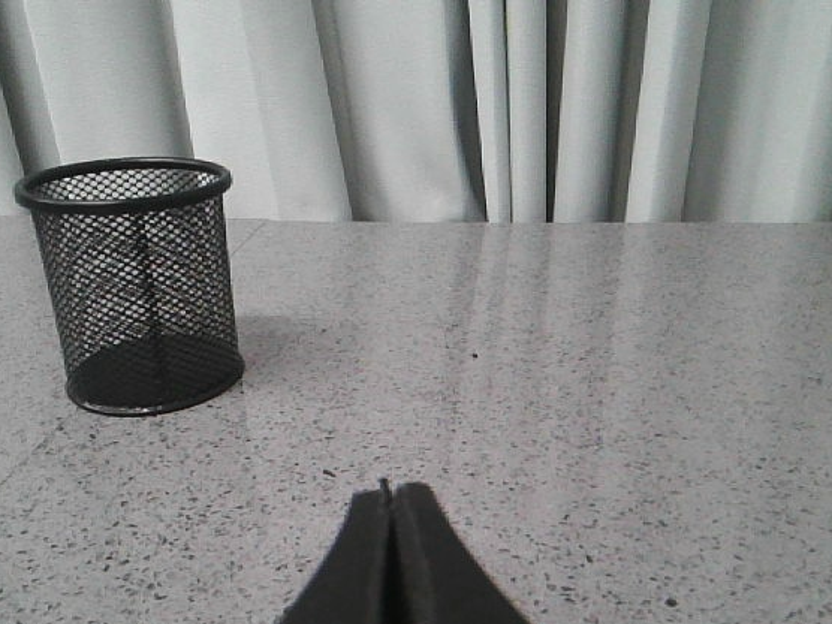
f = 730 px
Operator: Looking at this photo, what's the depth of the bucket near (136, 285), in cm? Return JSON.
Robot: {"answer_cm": 30.1}
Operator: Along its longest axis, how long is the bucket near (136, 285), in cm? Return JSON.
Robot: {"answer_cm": 12.6}
